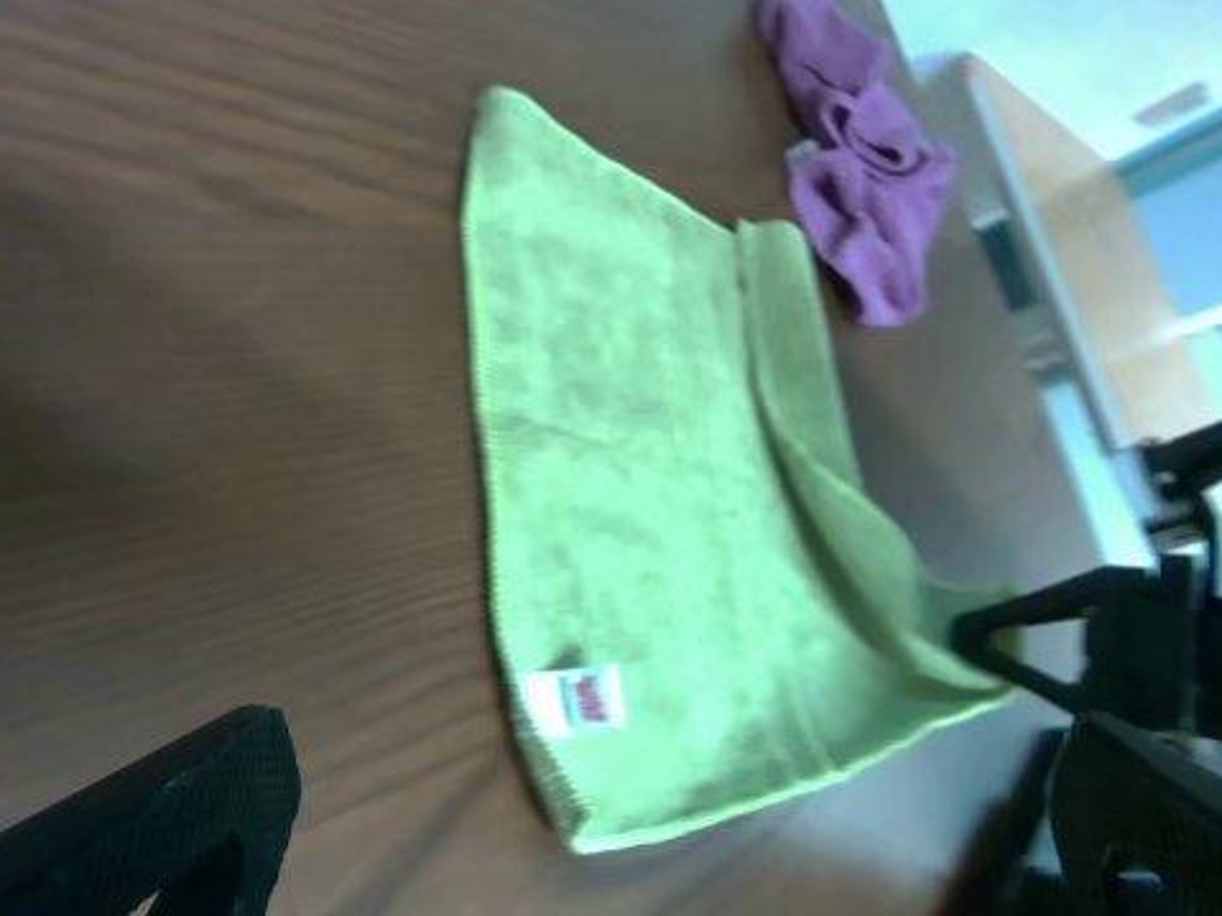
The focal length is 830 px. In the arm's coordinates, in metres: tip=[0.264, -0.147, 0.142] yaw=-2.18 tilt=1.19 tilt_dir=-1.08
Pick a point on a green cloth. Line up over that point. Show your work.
Green cloth: pixel (702, 562)
Spot straight below the gripper: (142, 830)
Error right in the picture ≈ 0.193 m
Error up in the picture ≈ 0.124 m
Picture right, in the arm's axes = (cos(yaw), sin(yaw)) = (cos(-2.18), sin(-2.18)) = (-0.572, -0.820)
Picture up, in the arm's axes = (-sin(yaw), cos(yaw)) = (0.820, -0.572)
Move = error right * picture right + error up * picture up = 0.193 * (-0.572, -0.820) + 0.124 * (0.820, -0.572) = (-0.009, -0.229) m
New position = tip + move = (0.264, -0.147) + (-0.009, -0.229) = (0.255, -0.376) m
Distance to move = sqrt((-0.009)^2 + (-0.229)^2) = 0.229 m
Lined up to begin with (within 0.02 m)? 0.229 >= 0.02, so no
